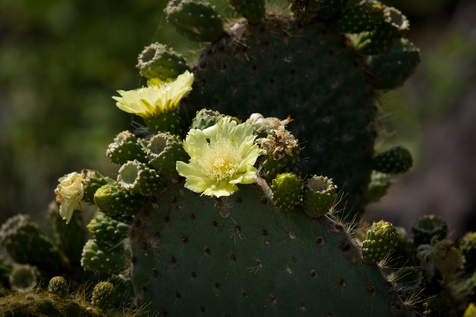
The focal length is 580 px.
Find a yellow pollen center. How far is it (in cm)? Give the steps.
Pixel: (220, 159)
Endpoints: (209, 177), (230, 140)
Apparent size = sqrt((230 - 209)^2 + (177 - 140)^2) = 43 px
Actual size: about 3.5 cm
Depth = focal length * actual size / apparent size = 580 * 3.5 / 43 = 47.2 cm
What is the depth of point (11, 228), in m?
0.629
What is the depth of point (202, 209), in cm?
50.3
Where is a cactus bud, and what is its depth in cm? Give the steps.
Pixel: (379, 242)
Endpoints: (366, 262), (391, 223)
Apparent size = sqrt((391 - 366)^2 + (262 - 223)^2) = 46 px
Actual size: about 3.6 cm
Depth = focal length * actual size / apparent size = 580 * 3.6 / 46 = 45.4 cm
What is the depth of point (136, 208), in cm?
52.9
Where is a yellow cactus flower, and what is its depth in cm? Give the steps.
Pixel: (219, 158)
Endpoints: (186, 187), (252, 130)
Apparent size = sqrt((252 - 186)^2 + (187 - 130)^2) = 87 px
Actual size: about 7.1 cm
Depth = focal length * actual size / apparent size = 580 * 7.1 / 87 = 47.3 cm
